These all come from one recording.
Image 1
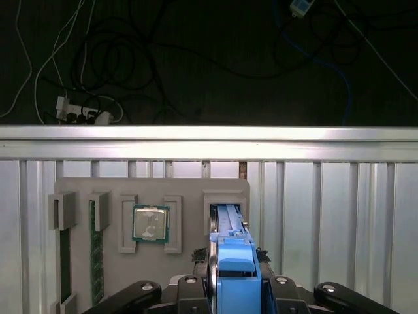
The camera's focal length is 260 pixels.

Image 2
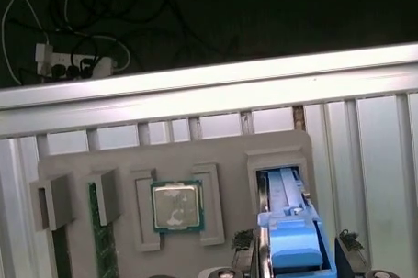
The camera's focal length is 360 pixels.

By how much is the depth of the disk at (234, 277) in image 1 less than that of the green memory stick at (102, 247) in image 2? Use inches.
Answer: 5.1 in.
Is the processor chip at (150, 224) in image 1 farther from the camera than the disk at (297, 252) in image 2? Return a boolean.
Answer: True
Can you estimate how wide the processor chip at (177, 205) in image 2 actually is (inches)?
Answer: Around 1.4 in.
